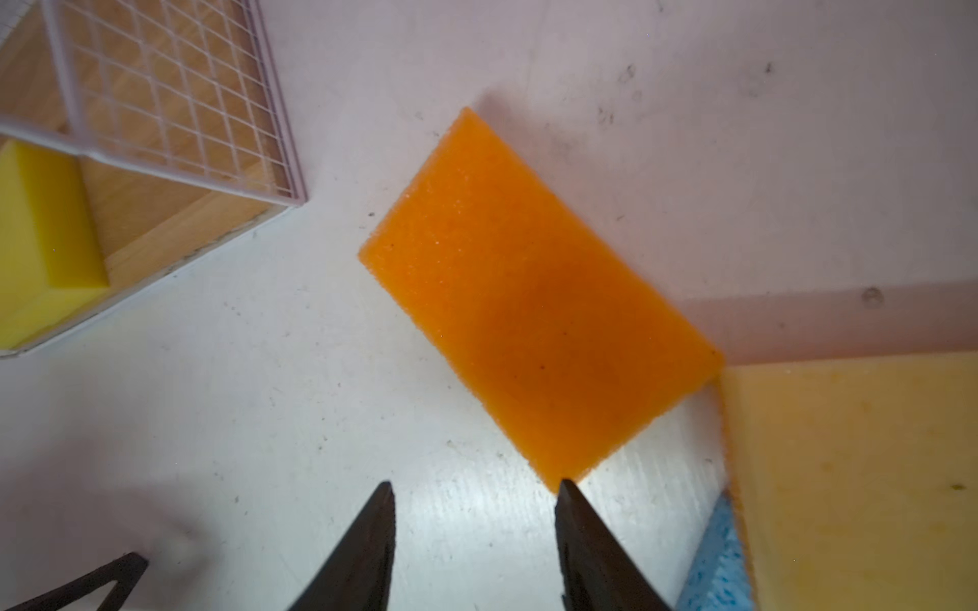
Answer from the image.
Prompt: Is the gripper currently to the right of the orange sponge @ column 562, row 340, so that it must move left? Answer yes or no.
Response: No

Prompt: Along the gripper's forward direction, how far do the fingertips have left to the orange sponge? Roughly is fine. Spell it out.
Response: Four centimetres

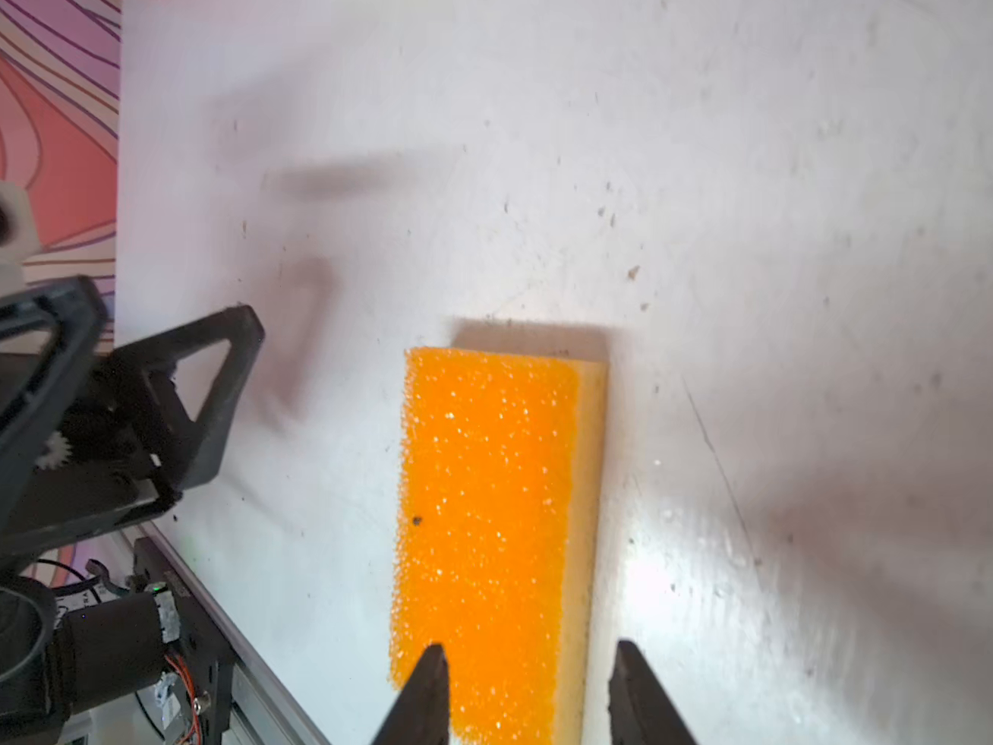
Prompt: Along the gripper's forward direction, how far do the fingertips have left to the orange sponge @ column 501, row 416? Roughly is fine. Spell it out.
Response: Seven centimetres

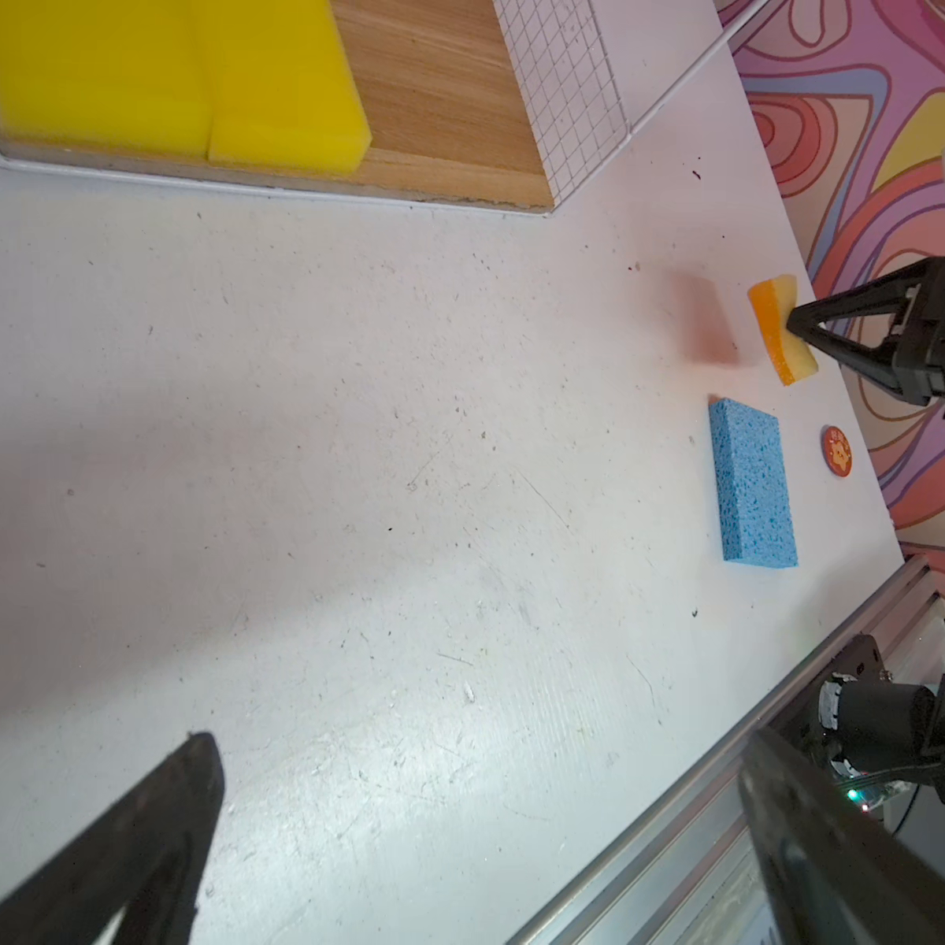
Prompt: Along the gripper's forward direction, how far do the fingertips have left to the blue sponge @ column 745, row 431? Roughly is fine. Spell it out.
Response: Thirty-three centimetres

